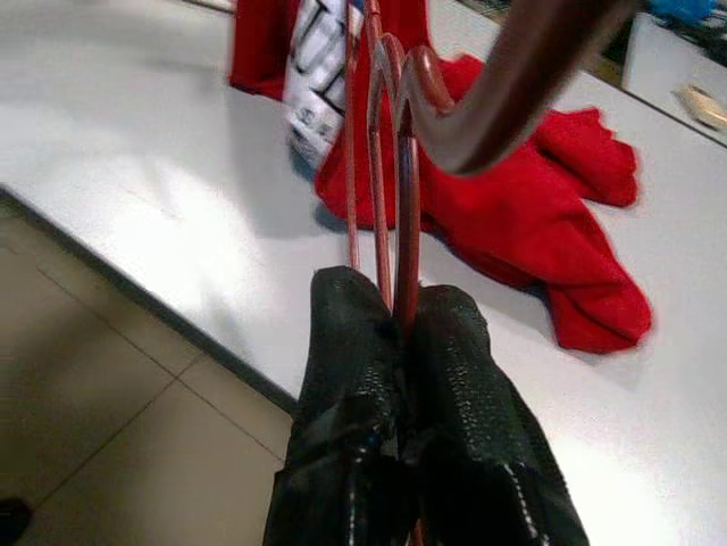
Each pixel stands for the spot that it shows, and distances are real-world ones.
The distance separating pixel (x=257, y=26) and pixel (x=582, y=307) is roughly twenty-eight centimetres.
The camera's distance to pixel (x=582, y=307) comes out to twenty-six centimetres.
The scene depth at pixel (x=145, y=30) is thirty-six centimetres.
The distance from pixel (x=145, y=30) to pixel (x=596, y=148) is forty centimetres.
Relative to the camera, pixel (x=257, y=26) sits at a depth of thirty-one centimetres.
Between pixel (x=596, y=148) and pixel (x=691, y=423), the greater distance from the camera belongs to pixel (x=596, y=148).
